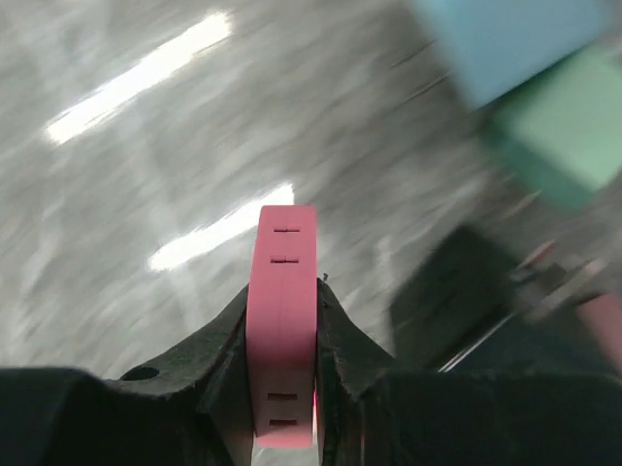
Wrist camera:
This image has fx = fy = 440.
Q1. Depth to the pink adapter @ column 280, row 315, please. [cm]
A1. 11.0 cm

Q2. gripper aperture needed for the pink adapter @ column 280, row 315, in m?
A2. 0.017 m

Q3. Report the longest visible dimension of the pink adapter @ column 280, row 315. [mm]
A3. 72 mm

